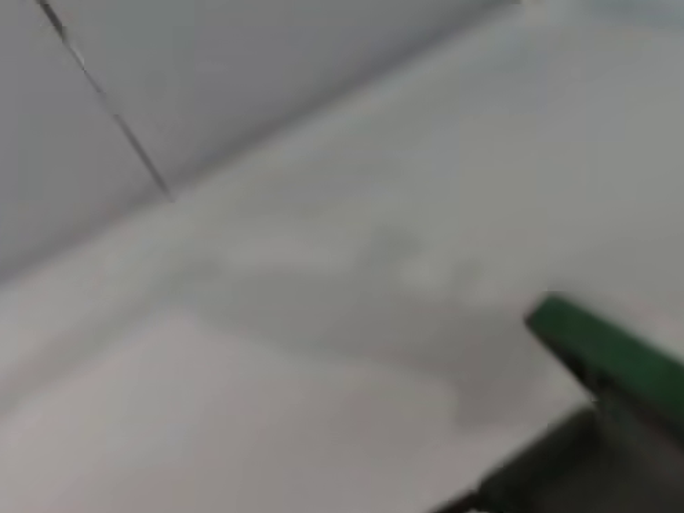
depth of the surface at (185, 250)
(A) 63 cm (B) 111 cm (C) 20 cm (D) 36 cm
(A) 63 cm
depth of the surface at (90, 305)
(A) 62 cm (B) 29 cm
(A) 62 cm
depth of the surface at (312, 240)
(A) 57 cm (B) 93 cm (C) 151 cm
(A) 57 cm
depth of the surface at (586, 145)
(A) 30 cm (B) 53 cm
(B) 53 cm
depth of the surface at (395, 320)
(A) 46 cm (B) 29 cm (C) 119 cm (D) 74 cm
(A) 46 cm
depth of the surface at (28, 13)
(A) 92 cm (B) 66 cm
(B) 66 cm
